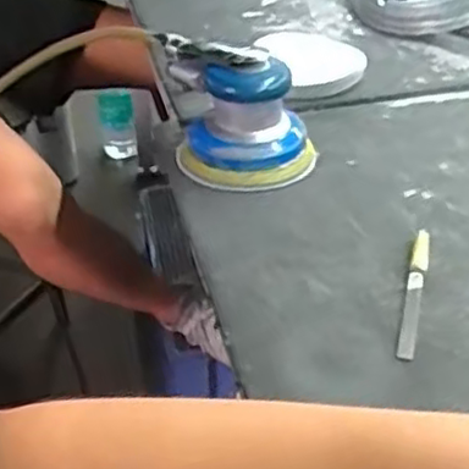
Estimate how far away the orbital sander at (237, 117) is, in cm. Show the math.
Opposite edges: (176, 154), (318, 154)
Actual span ≈ 12.2 cm
Span in pixels = 318 - 176 = 142 px
Focal length ≈ 800 px
Distance = focal length · actual span / span in pixels = 800 · 12.2 / 142 = 68.7 cm
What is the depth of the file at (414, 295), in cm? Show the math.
Opposite edges: (424, 229), (403, 361)
Actual span ≈ 9.2 cm
Span in pixels = √((424 - 403)² + (361 - 229)²) = 134 px
Distance = focal length · actual span / span in pixels = 800 · 9.2 / 134 = 54.9 cm
